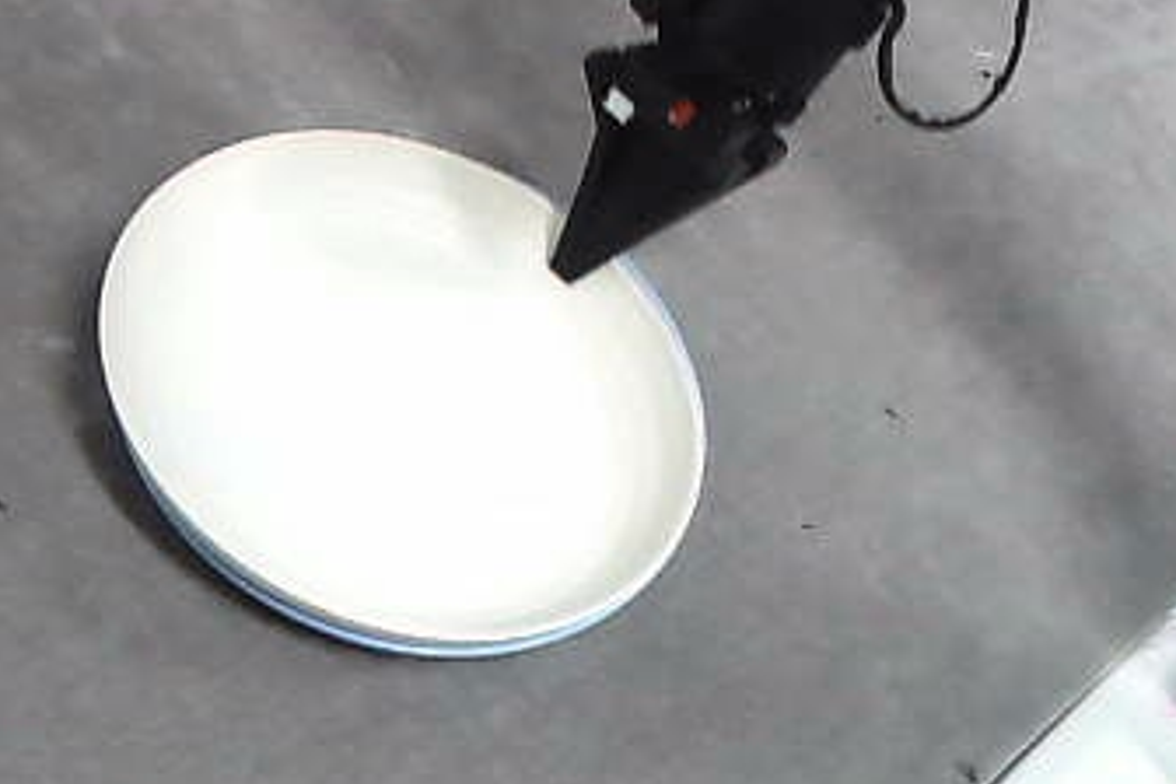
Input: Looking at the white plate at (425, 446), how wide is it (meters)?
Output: approx. 0.205m
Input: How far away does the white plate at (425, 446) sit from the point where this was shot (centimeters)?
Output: approx. 53.3cm
